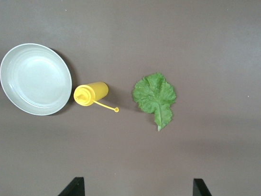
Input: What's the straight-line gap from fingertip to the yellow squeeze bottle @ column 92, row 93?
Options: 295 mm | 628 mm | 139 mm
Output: 295 mm
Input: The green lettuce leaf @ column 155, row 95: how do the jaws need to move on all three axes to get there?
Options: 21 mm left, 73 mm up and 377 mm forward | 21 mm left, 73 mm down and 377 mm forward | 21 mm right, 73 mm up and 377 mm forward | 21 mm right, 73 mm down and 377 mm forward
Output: 21 mm right, 73 mm up and 377 mm forward
